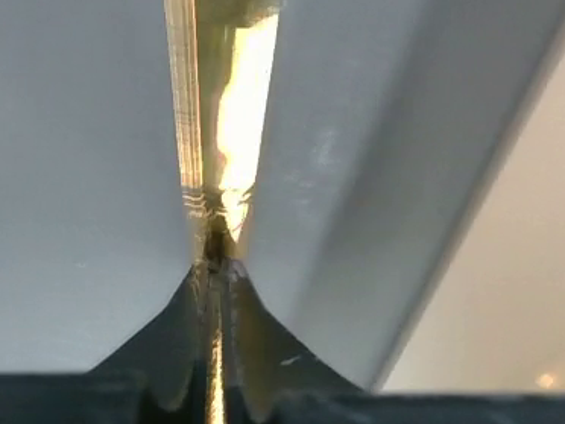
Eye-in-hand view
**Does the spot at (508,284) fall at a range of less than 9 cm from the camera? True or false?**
False.

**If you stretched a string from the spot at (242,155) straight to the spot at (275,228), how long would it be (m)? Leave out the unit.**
0.023

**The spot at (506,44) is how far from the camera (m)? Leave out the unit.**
0.138

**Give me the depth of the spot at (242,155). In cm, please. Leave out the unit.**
13.9

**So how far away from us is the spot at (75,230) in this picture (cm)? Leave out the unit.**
14.3

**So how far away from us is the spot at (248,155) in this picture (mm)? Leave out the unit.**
140

